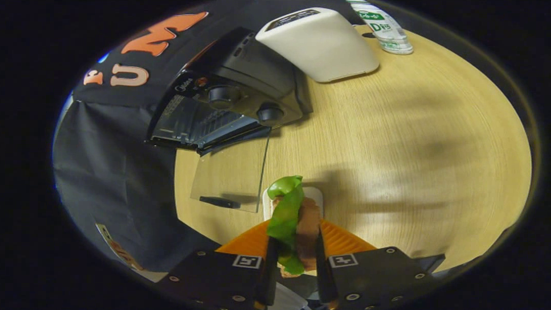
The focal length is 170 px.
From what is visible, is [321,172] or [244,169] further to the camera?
[244,169]

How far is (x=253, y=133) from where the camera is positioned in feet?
1.081

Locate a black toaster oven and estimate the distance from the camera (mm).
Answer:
(235, 100), 174 mm

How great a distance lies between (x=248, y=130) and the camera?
327 millimetres

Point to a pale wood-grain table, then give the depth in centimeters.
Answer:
(424, 141), 13.8 centimeters

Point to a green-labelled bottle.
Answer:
(382,29)

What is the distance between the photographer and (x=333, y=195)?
0.205m

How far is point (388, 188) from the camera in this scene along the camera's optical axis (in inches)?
6.26

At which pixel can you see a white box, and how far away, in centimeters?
[321, 44], 16.6 centimeters

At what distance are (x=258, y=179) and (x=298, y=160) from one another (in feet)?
0.304

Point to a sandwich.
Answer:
(296, 228)

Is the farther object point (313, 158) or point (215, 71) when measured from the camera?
point (313, 158)

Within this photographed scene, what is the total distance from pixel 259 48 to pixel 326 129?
0.179 m

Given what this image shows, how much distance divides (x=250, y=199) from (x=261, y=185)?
1.74 inches

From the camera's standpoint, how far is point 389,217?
0.149 metres

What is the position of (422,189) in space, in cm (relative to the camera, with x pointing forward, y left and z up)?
(12.9, -16.2, -4.3)

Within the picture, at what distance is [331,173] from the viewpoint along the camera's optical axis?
0.214 meters

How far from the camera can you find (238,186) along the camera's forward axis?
1.114ft

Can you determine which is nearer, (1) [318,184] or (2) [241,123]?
(1) [318,184]

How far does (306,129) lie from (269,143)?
0.256 ft

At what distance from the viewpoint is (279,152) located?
28.5 centimetres

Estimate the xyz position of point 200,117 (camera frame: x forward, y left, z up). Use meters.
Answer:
(0.455, 0.225, 0.130)
